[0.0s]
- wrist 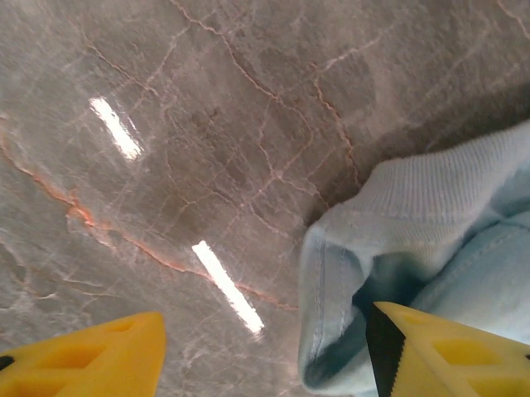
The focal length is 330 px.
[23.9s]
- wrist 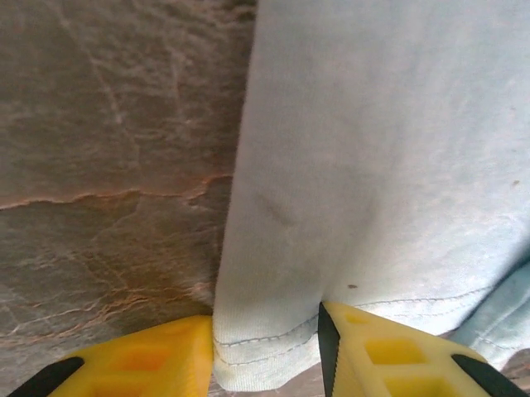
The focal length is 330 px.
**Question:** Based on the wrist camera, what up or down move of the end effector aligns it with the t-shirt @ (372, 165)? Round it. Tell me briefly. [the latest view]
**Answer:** 2 in up in the wrist view.

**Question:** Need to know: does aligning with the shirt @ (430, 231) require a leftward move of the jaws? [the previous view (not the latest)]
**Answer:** no

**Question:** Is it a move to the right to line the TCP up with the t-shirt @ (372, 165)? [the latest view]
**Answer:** yes

